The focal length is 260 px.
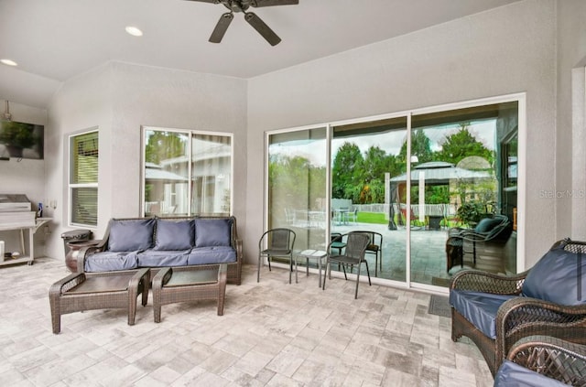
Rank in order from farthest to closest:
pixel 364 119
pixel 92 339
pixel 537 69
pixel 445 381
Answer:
pixel 364 119
pixel 537 69
pixel 92 339
pixel 445 381

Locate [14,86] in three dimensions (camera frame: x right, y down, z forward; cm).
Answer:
(-528, -203, 486)

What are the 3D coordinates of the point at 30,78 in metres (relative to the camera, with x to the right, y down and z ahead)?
(-4.92, -2.16, 4.82)

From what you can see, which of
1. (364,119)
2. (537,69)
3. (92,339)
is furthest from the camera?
(364,119)

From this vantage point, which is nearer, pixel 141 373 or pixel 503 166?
pixel 141 373

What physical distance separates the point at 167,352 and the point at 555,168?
14.2 feet

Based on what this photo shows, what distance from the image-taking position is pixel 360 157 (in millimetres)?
4164

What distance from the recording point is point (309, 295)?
11.5 feet

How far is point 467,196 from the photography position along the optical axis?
133 inches

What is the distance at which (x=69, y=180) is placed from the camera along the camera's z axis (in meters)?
5.15

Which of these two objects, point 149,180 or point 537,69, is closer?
point 537,69

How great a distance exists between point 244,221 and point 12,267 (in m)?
4.24

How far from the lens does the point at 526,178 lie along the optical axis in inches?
117

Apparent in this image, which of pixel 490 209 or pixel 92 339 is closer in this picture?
pixel 92 339

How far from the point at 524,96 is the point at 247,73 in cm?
417

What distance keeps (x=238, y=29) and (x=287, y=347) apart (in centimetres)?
386

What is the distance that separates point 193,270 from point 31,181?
476cm

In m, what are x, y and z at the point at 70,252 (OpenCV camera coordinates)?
(-3.48, 0.93, 4.01)

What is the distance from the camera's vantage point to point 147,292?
3.08 meters

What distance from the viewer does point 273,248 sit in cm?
455

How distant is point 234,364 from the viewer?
204 cm

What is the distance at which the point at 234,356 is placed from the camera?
2.15 m

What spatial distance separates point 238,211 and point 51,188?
4.05 m
